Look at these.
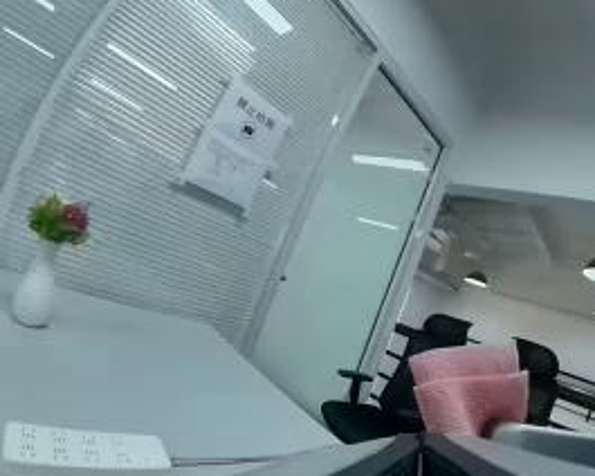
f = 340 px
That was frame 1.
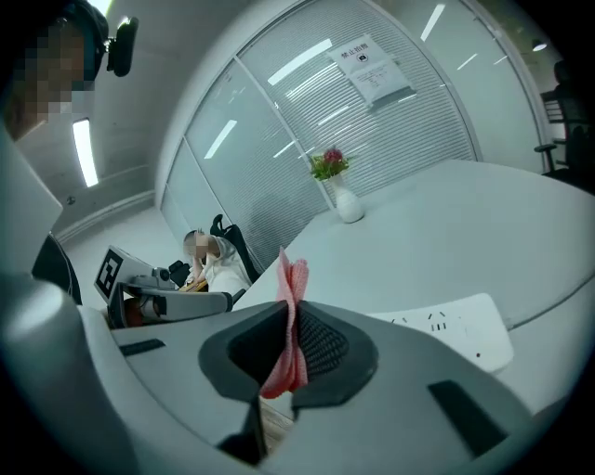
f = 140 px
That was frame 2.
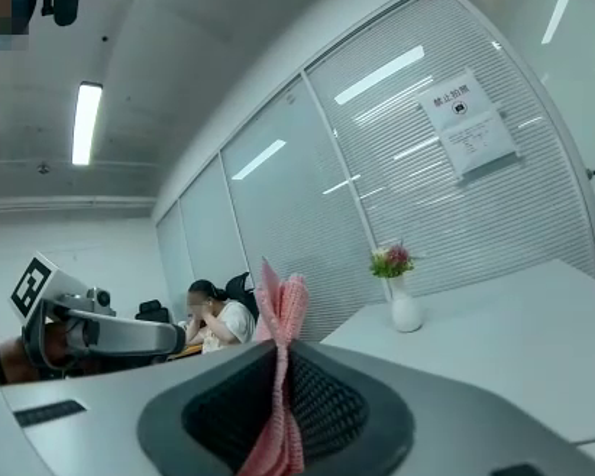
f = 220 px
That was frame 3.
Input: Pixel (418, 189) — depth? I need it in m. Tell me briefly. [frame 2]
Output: Around 0.46 metres.
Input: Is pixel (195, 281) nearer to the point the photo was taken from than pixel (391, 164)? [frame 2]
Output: No.
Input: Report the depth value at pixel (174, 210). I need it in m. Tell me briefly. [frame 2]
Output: I'd say 2.38 metres.
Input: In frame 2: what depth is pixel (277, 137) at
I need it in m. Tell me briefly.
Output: It's 0.98 metres away.
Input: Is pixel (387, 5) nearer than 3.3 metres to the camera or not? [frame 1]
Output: Yes.
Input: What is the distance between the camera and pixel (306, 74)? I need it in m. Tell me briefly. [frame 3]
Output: Estimated at 1.46 metres.
